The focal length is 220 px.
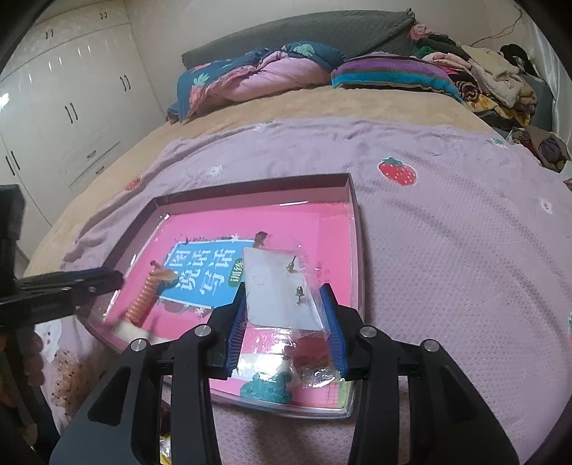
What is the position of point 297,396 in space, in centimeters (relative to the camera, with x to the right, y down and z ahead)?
(0.9, 11.1, 12.1)

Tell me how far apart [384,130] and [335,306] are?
0.411 m

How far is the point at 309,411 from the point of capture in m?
0.092

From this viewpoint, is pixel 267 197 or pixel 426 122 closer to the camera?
pixel 267 197

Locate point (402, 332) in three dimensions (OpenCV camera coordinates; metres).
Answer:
(0.086, 0.071, 0.132)

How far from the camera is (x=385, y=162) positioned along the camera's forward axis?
0.944 ft

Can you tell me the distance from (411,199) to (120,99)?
281.9cm

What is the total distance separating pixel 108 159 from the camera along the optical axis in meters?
1.655

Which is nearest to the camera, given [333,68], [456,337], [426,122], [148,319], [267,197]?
[456,337]

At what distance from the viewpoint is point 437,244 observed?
0.559 ft

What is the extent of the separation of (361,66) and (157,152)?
960 millimetres

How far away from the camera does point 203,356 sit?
0.065 meters

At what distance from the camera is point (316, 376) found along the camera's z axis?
0.421ft

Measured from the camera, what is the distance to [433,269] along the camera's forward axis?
157 millimetres

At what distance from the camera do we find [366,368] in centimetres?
6.1

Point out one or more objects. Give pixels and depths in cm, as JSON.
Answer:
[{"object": "lilac strawberry-print blanket", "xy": [447, 232], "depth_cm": 17.5}, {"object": "rolled quilt", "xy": [271, 75], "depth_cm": 92.3}, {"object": "white card", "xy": [277, 288], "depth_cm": 12.8}]

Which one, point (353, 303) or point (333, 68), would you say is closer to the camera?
point (353, 303)

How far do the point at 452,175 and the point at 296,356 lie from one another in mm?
303
